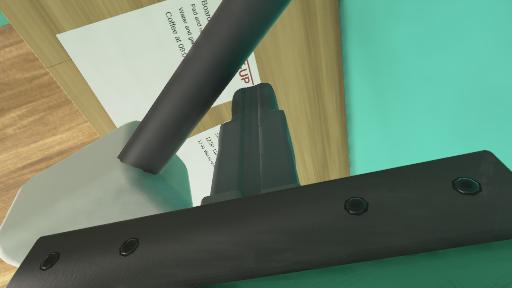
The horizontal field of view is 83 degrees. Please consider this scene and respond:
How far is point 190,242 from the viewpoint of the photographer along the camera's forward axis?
6.2cm

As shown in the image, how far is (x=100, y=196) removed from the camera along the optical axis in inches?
4.76

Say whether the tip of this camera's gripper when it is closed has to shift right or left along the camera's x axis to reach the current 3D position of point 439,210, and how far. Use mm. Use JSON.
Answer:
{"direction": "right", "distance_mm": 33}

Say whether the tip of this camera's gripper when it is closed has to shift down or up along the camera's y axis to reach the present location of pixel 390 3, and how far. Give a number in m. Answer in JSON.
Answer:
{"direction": "up", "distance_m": 0.178}

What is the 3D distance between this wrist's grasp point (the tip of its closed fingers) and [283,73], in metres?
0.47

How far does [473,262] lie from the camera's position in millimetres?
45

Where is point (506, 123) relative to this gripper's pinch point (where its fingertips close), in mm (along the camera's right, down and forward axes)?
(268, 0, 161)

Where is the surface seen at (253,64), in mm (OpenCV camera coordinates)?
(-5, -155, 571)

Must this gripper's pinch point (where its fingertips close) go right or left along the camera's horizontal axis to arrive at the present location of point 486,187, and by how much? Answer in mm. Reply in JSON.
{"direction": "right", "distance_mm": 43}

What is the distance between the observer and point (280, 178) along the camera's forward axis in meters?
0.09

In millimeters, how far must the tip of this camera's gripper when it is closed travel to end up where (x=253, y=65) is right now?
442

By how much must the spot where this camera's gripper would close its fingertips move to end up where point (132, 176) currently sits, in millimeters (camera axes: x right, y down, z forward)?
(-52, 35, -30)

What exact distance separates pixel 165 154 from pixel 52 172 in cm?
6.8

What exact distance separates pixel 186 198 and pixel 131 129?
1.71 inches

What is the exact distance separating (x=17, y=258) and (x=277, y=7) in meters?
0.15

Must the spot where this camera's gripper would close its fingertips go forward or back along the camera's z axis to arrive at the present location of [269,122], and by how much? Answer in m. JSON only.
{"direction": "back", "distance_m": 0.038}

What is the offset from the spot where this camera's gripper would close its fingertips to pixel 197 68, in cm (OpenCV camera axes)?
(-2.2, -0.6, -4.4)

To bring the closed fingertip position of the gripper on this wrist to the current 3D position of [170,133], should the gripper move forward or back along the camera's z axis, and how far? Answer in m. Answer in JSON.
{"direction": "back", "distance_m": 0.034}

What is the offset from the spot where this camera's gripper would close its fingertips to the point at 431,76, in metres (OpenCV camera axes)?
(0.235, -0.069, 0.241)

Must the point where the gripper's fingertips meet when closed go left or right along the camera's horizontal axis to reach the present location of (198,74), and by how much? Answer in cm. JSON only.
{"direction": "left", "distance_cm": 2.1}
